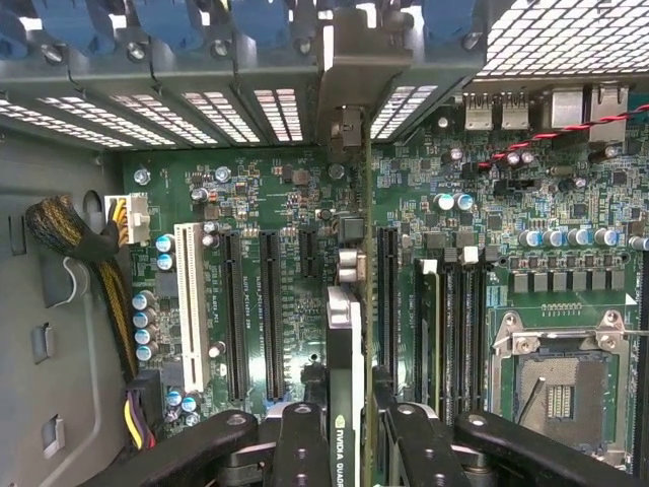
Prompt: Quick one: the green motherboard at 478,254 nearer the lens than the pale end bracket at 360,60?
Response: no

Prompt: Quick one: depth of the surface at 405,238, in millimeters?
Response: 212 millimeters

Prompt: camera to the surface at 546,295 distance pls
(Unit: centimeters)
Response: 21.5 centimeters

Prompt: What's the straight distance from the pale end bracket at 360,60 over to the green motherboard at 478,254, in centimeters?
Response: 13.2 centimeters

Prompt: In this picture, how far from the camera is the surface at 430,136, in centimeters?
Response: 20.8 centimeters

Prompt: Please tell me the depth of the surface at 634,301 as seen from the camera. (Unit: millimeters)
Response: 217 millimeters

